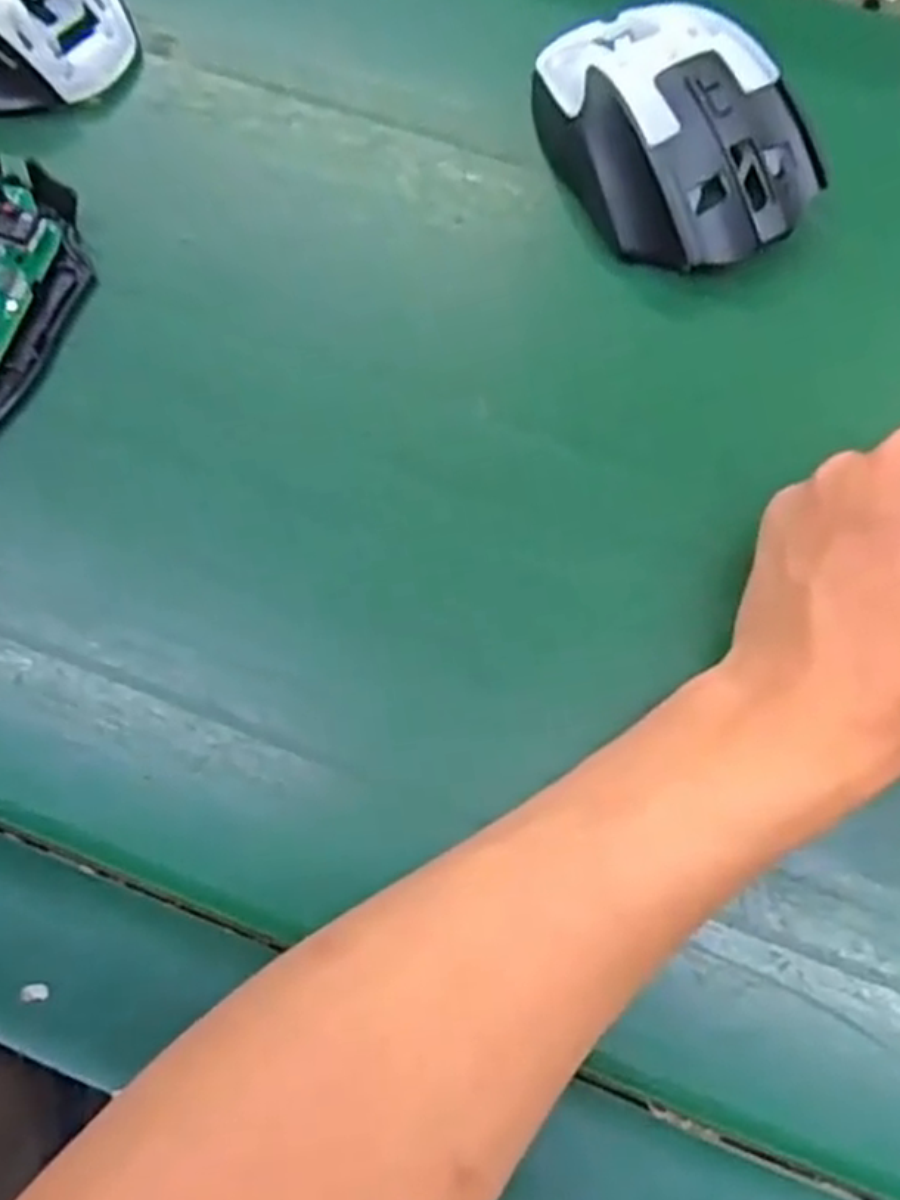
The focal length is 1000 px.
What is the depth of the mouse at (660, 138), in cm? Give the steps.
Endpoints: (617, 13), (741, 262)
Actual size: about 9.6 cm
Apparent size = sqrt((741 - 617)^2 + (262 - 13)^2) = 278 px
Depth = focal length * actual size / apparent size = 1000 * 9.6 / 278 = 34.5 cm
